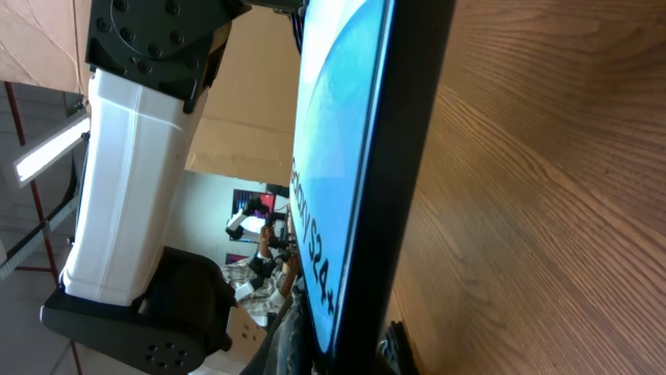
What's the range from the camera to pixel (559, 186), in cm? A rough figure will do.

about 31 centimeters

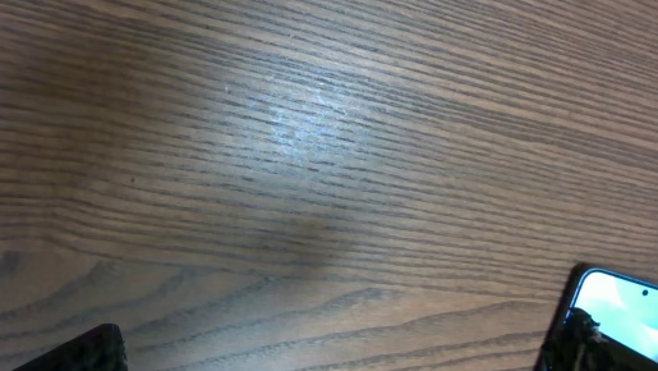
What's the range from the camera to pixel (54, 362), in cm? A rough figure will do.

about 7 centimeters

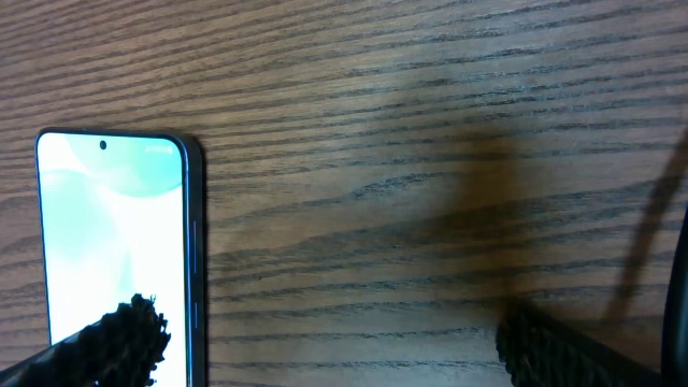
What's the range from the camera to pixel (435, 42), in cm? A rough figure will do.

about 10 centimeters

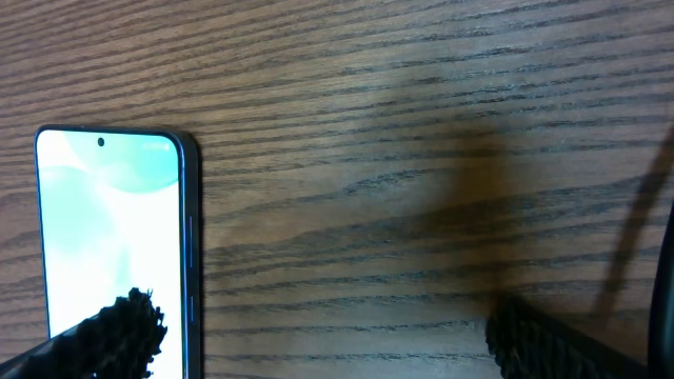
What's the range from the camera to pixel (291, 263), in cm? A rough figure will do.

about 12 centimeters

